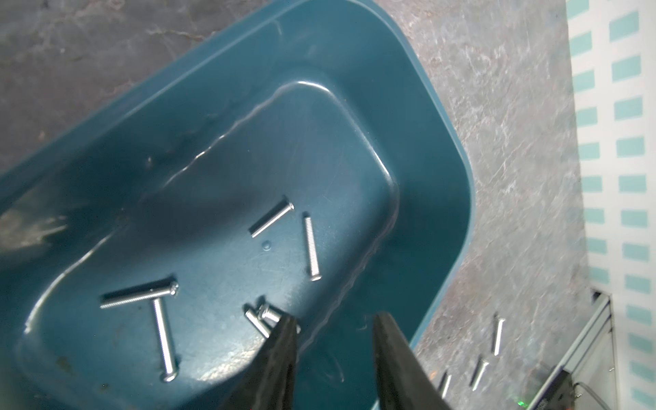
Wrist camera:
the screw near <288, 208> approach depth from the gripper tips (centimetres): 7.4
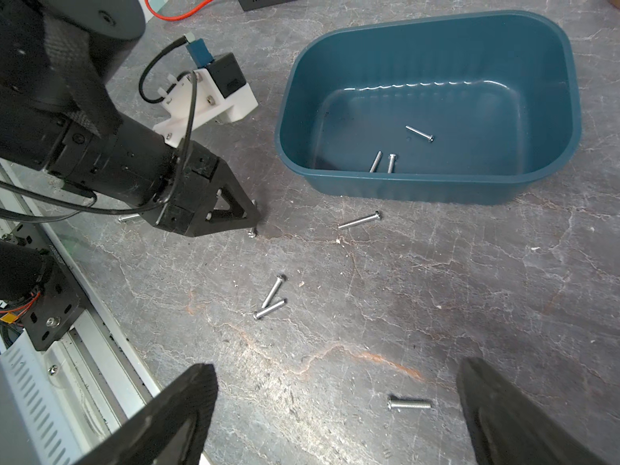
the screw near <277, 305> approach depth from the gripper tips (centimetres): 14.3
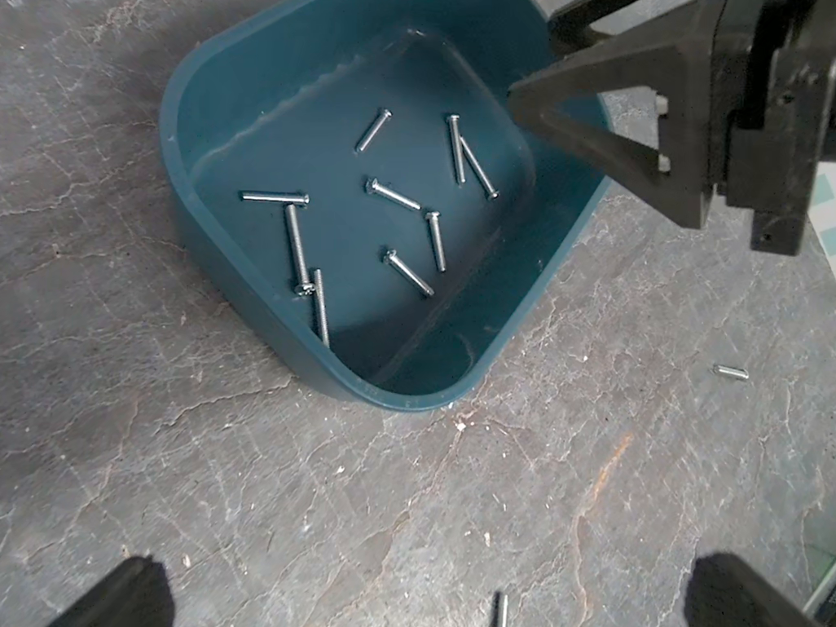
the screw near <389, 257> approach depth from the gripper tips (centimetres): 20.4
